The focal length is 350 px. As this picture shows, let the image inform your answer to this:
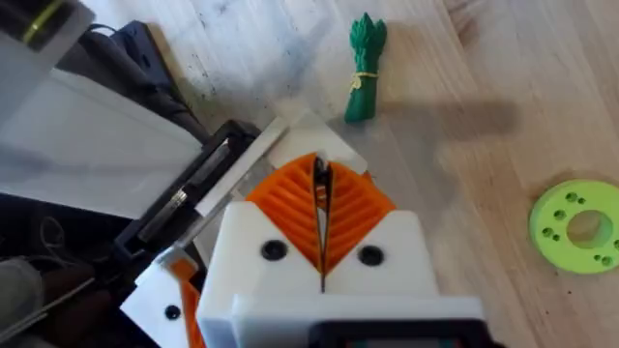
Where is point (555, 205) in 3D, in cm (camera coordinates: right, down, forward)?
(22.4, 3.4, 32.7)

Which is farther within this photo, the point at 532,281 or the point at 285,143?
the point at 532,281

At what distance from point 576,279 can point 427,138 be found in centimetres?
20.4

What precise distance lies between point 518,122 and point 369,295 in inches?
12.07

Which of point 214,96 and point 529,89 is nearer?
point 529,89

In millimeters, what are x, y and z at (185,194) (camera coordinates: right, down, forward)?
(-73, 15, 202)

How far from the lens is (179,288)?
222mm

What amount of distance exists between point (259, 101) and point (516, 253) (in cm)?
31.1

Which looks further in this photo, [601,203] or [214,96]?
[214,96]

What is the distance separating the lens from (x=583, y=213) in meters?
0.338

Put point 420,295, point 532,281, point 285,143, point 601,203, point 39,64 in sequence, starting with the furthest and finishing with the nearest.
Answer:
point 532,281, point 601,203, point 285,143, point 39,64, point 420,295

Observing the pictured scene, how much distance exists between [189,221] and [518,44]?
1.079 feet

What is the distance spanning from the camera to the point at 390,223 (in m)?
0.139

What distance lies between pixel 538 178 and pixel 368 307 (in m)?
0.320

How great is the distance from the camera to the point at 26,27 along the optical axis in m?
0.116

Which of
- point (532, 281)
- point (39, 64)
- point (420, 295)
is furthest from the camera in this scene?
point (532, 281)

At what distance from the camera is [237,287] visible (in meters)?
0.114

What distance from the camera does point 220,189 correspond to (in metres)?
0.199

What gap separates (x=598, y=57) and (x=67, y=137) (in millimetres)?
414

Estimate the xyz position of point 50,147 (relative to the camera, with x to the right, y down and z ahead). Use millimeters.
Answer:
(-116, -10, 156)

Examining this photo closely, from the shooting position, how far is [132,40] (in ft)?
1.287

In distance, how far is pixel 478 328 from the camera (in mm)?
92

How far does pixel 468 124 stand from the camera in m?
0.350
